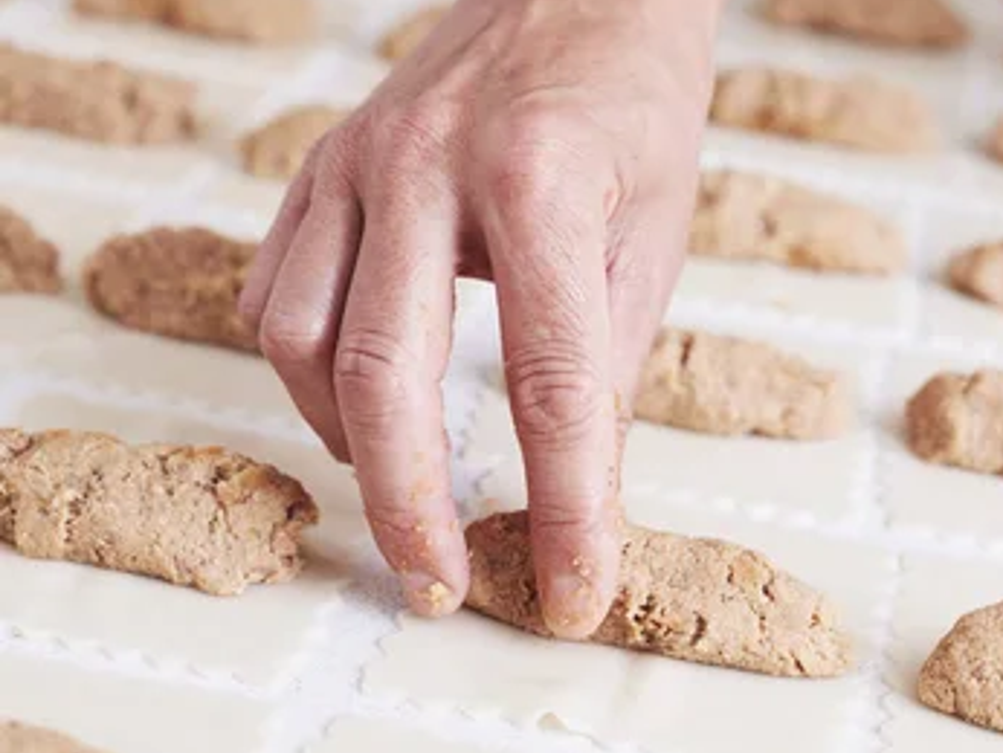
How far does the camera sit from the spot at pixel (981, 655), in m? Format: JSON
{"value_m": 0.716}
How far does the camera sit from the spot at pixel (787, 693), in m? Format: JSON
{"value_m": 0.716}
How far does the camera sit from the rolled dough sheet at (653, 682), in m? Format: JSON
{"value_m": 0.715}
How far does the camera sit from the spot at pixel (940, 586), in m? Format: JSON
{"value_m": 0.762}
